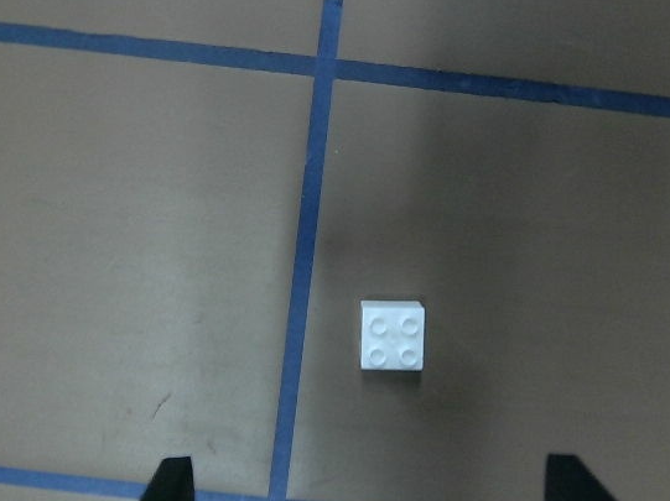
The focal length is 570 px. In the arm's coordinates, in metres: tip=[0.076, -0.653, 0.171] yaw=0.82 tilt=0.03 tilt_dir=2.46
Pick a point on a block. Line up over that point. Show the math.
Block: at (391, 324)
Where the gripper would land: (353, 336)
Error right in the picture ~ 0.019 m
Error up in the picture ~ 0.010 m
Picture right, in the arm's axes = (cos(yaw), sin(yaw)) = (cos(0.82), sin(0.82)) = (0.682, 0.731)
Picture up, in the arm's axes = (-sin(yaw), cos(yaw)) = (-0.731, 0.682)
Move = error right * picture right + error up * picture up = 0.019 * (0.682, 0.731) + 0.010 * (-0.731, 0.682) = (0.006, 0.021) m
Goal = tip + move = (0.076, -0.653) + (0.006, 0.021) = (0.082, -0.632) m
Length of the move = sqrt(0.006**2 + 0.021**2) = 0.022 m
Lined up to begin with (within 0.02 m)? 0.022 >= 0.02, so no
